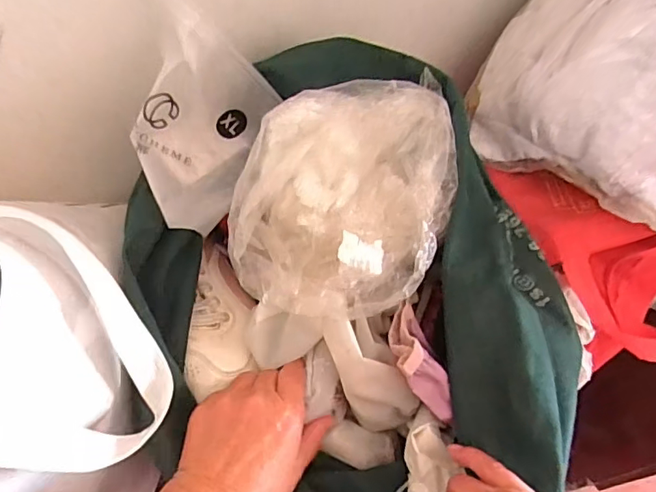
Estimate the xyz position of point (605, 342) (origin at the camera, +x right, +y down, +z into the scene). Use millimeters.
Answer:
(303, 105, 560)

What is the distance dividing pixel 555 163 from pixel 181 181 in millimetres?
364

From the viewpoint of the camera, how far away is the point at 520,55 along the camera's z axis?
21.98 inches

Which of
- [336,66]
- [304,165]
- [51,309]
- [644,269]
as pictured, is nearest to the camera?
[51,309]

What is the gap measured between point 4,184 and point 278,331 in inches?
13.36

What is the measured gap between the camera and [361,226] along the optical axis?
33.5 centimetres

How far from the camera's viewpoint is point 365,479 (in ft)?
1.184

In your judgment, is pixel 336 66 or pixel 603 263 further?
pixel 603 263

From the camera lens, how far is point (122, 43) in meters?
0.451

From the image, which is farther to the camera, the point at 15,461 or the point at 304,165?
the point at 304,165

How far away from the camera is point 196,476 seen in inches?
12.17

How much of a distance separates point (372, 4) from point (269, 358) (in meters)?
0.389

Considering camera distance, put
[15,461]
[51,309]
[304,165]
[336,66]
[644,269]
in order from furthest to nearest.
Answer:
1. [644,269]
2. [336,66]
3. [304,165]
4. [51,309]
5. [15,461]

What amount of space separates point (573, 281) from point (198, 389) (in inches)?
15.63

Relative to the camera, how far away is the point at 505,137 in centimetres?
56.4

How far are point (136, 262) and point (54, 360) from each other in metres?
0.104

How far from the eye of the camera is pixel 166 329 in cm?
39.2

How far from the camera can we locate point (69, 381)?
1.023 ft

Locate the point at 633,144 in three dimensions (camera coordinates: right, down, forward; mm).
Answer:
(278, -92, 467)

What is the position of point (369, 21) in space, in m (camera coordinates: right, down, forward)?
(0.045, -0.243, 0.556)

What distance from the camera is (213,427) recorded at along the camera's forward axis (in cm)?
32.7

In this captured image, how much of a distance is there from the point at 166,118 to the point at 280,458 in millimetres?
287

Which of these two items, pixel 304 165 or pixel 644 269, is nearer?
pixel 304 165
